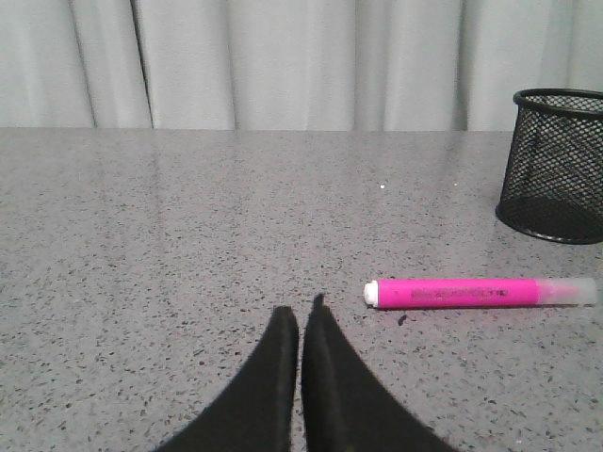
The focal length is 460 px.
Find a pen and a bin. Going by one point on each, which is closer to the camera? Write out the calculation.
Pen: at (478, 293), depth ~ 26.2 cm
Bin: at (553, 165), depth ~ 32.8 cm
Comparison: 26.2 < 32.8
Answer: pen
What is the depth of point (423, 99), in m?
0.613
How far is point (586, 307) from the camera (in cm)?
27.0
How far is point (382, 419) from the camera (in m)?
0.068
